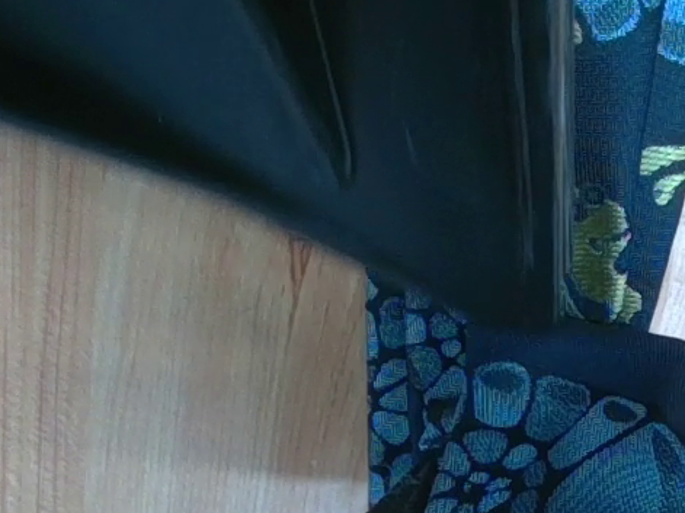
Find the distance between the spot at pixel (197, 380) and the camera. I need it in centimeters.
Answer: approx. 14.9cm
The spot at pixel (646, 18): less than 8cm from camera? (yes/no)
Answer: no
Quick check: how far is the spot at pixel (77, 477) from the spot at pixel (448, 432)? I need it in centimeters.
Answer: approx. 6.2cm
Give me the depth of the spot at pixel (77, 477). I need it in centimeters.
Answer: approx. 15.3cm
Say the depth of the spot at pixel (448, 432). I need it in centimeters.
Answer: approx. 12.6cm
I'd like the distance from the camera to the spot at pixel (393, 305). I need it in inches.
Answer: approx. 5.4in
